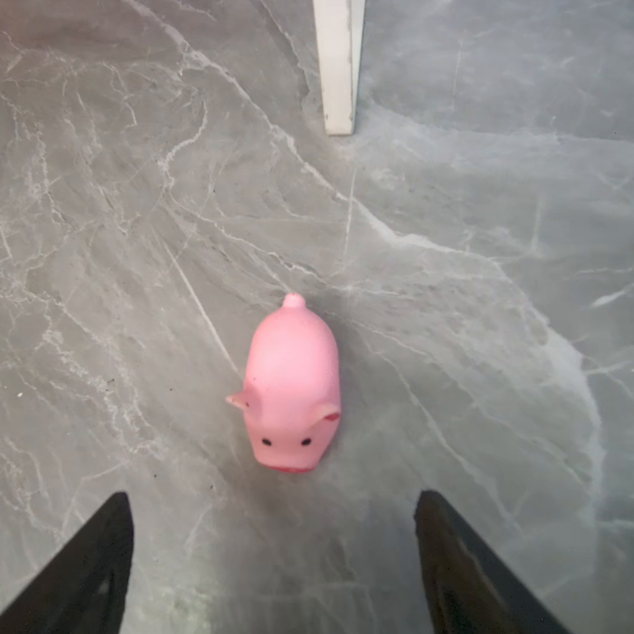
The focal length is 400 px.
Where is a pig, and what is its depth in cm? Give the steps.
Location: (294, 383)
Opposite edges: (246, 365), (341, 404)
Apparent size = sqrt((341 - 246)^2 + (404 - 365)^2) = 103 px
Physical size ≈ 3.1 cm
Distance from the camera = focal length * physical size / apparent size = 400 * 3.1 / 103 = 12.0 cm
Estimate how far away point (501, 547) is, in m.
0.113
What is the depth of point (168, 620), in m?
0.121
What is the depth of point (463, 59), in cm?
18.3
